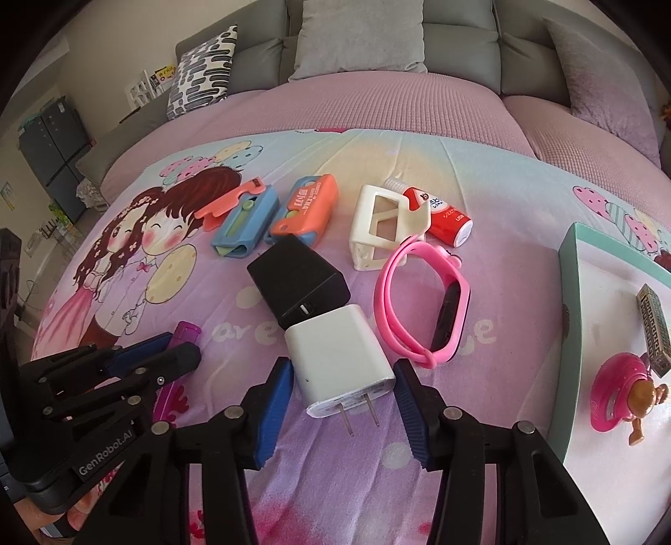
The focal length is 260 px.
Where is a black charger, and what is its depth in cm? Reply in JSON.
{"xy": [299, 281], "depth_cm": 13.4}
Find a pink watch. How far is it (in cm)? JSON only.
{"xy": [424, 305], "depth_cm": 14.2}
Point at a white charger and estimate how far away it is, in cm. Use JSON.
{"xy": [341, 364], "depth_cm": 10.8}
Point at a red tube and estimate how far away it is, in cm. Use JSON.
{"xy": [444, 216], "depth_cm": 15.2}
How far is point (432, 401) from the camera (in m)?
0.082
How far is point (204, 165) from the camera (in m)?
0.294
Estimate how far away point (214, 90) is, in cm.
65.9
